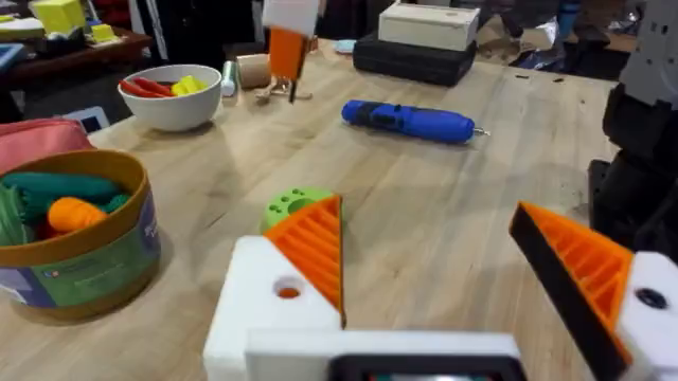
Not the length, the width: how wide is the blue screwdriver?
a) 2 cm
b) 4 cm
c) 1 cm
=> b) 4 cm
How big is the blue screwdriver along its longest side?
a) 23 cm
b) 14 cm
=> a) 23 cm
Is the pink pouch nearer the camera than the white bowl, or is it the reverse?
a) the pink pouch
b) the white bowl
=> a) the pink pouch
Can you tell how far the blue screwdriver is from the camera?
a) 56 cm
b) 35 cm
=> a) 56 cm
